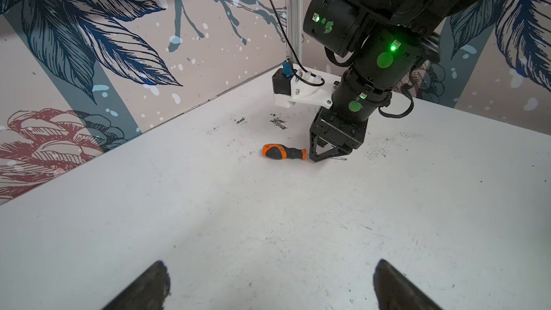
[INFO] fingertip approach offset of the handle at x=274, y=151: 10.8 inches
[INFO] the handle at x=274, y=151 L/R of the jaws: right
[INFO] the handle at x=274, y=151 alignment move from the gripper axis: right: 0.6 inches, down: 3.3 inches
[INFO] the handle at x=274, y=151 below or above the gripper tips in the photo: above
